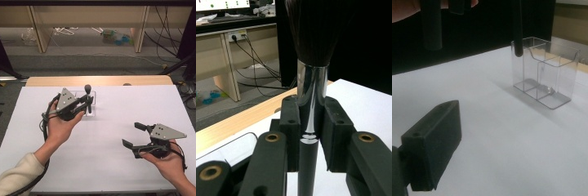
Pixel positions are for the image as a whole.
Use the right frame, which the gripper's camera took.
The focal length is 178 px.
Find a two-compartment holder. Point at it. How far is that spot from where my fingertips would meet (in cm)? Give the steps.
Where the fingertips would meet: pixel (526, 108), depth: about 11.2 cm
Two-compartment holder: pixel (548, 75), depth: about 30.5 cm
Ahead = object depth - fingertip depth = 30.5 - 11.2 = 19.3 cm
Right of the fingertips: about 5.3 cm
Down from the fingertips: about -4.5 cm
Straight-line distance = sqrt(ahead^2 + right^2 + down^2) = sqrt(19.3^2 + 5.3^2 + (-4.5)^2) = 20.5 cm
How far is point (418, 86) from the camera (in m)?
0.42
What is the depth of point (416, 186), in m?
0.07
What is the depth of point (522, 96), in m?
0.38
